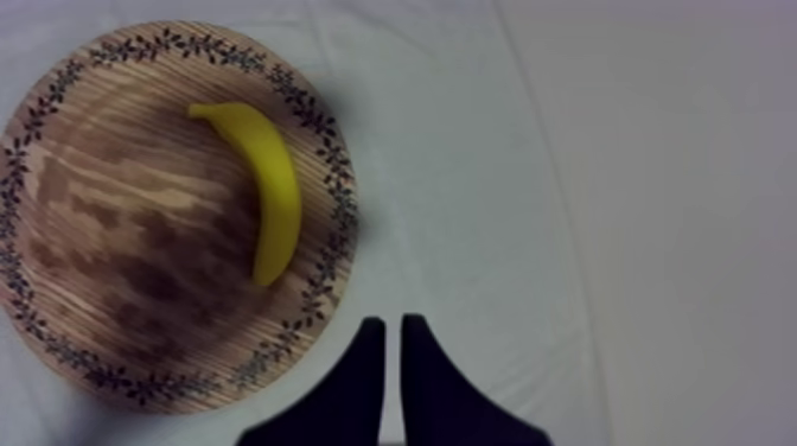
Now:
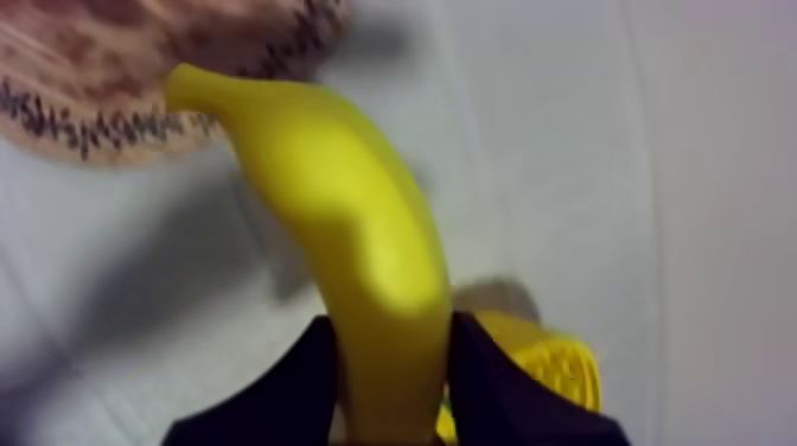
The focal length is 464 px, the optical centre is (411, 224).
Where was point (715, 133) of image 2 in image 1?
[650, 328]
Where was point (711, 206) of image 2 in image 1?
[647, 382]
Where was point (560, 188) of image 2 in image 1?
[517, 390]
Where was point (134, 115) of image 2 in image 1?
[182, 377]
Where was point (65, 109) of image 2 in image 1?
[123, 369]
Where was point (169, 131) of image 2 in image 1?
[212, 390]
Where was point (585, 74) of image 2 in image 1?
[538, 296]
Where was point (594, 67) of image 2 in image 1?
[546, 287]
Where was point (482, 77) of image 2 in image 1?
[452, 321]
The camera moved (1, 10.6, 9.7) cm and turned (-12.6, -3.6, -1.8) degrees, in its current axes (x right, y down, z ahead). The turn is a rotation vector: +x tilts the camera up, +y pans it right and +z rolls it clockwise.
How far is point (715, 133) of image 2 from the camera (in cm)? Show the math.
In image 1: (650, 328)
Lens distortion: too large to triangulate
Depth by eye ≈ 34.5 cm
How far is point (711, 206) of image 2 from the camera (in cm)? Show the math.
In image 1: (647, 382)
Lens distortion: too large to triangulate
Depth by eye ≈ 37.8 cm
